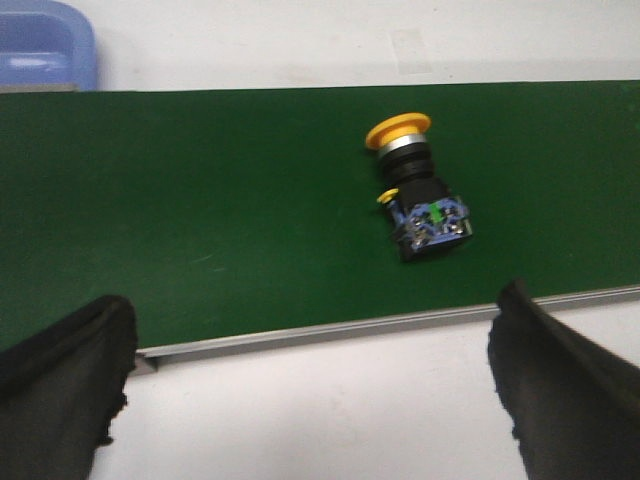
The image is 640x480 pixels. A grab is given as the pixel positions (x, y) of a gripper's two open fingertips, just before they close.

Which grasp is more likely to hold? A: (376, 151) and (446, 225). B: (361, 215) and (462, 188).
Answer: B

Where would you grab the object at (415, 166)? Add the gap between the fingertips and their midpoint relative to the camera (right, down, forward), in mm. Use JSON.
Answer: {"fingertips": [[361, 180], [459, 194]], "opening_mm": 60, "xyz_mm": [54, -18, 292]}

